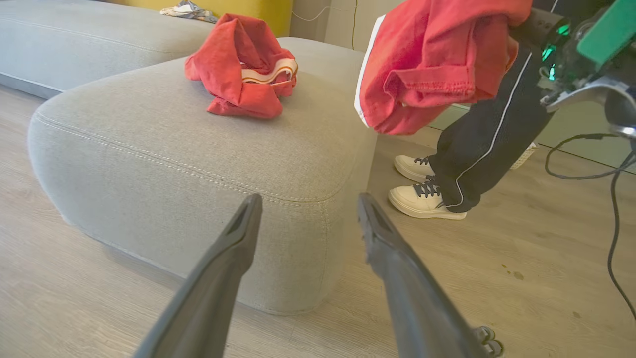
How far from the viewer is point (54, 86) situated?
0.819 metres

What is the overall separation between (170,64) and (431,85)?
54.8cm

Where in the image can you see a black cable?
(616,198)

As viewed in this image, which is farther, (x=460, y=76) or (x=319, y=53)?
(x=319, y=53)

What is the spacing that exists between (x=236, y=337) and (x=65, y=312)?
0.327m

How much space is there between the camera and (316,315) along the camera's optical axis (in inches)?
20.27

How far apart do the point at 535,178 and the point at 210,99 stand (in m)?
1.505

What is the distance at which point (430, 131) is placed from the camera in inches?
55.79

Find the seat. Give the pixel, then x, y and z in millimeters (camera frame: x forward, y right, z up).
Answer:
(199,149), at (317, -153, 29)

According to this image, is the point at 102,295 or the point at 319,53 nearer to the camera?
the point at 102,295

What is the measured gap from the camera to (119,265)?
523 mm

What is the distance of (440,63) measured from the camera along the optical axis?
0.198 metres

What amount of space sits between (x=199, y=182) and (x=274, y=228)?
10.9 centimetres

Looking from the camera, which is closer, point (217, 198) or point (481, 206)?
point (217, 198)

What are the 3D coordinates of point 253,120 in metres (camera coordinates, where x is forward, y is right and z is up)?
(0.369, -0.095, 0.079)

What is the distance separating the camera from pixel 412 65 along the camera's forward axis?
0.216m

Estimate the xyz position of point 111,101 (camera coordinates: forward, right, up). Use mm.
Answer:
(367, -317, 111)

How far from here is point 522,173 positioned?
1194 millimetres

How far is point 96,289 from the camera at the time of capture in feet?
1.561
